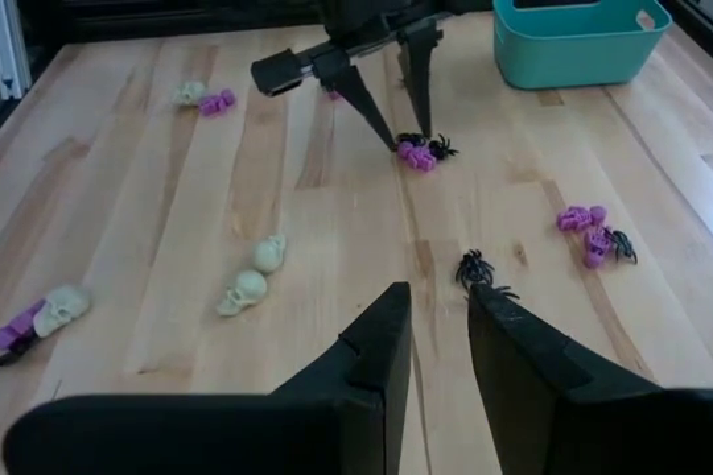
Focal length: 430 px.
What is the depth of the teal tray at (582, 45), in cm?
38.4
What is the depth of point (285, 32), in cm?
50.9
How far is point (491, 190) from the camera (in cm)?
33.9
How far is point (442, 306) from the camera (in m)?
0.28
